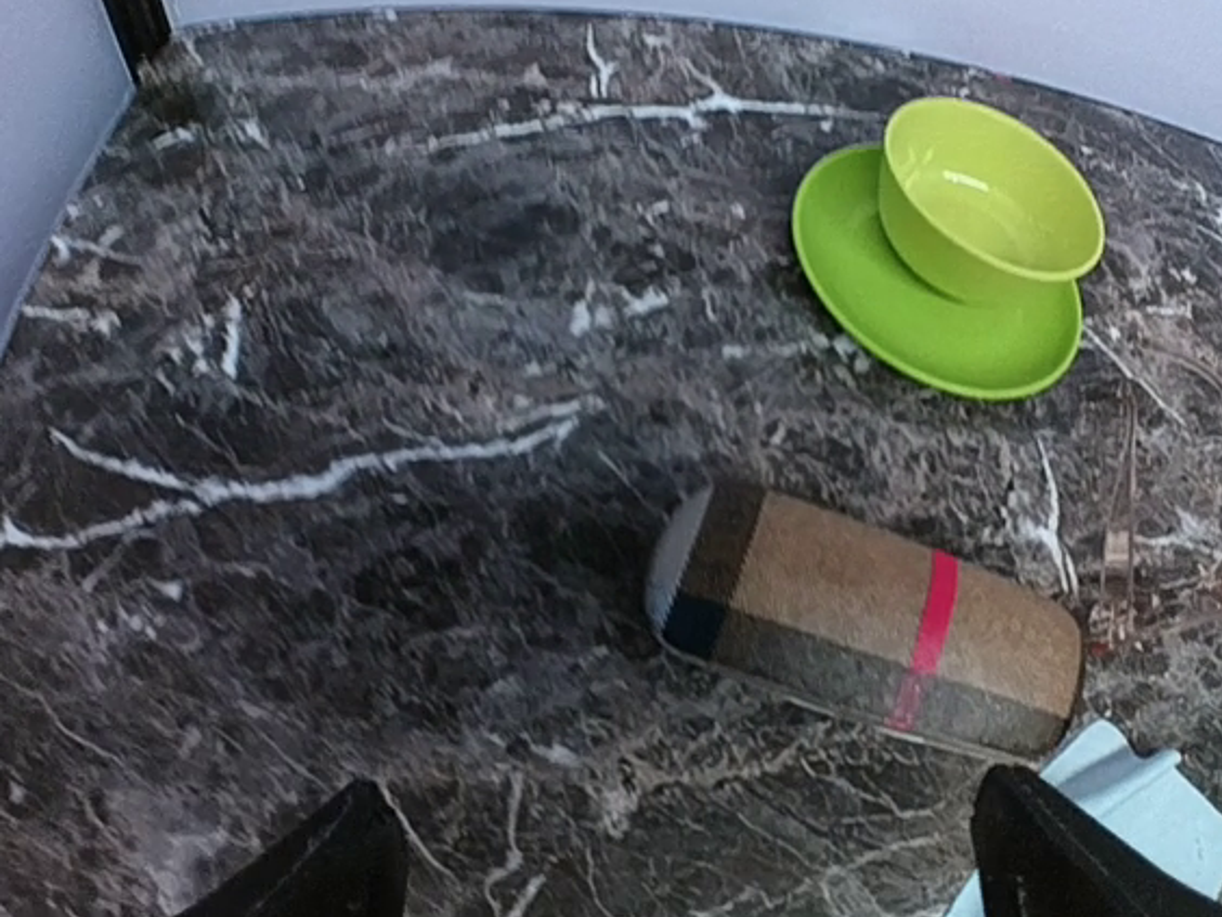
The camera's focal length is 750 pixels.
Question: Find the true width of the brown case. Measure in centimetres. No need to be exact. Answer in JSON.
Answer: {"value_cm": 6}

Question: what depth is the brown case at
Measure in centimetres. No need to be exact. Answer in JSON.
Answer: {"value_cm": 22}

